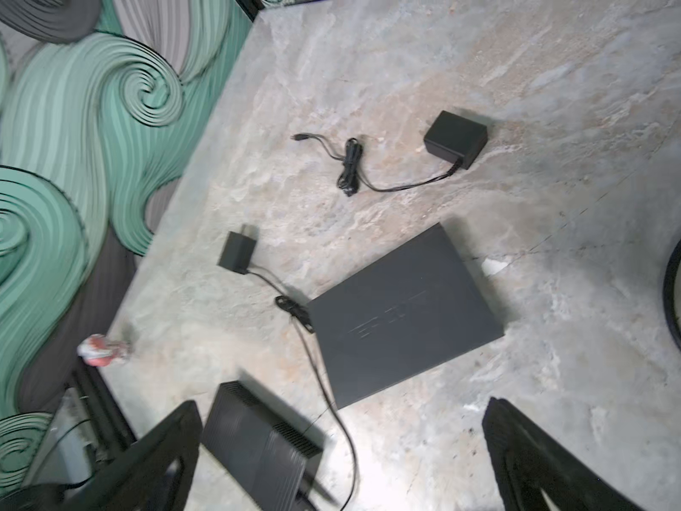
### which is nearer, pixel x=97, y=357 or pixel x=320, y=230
Pixel x=320, y=230

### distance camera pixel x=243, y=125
~49.9 cm

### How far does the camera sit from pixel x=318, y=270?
~34.6 cm

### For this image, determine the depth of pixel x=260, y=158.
~45.4 cm

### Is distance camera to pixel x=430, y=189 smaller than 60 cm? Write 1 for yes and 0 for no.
1

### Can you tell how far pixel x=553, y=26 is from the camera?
~28.1 cm

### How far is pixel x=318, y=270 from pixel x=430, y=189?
~15.2 cm

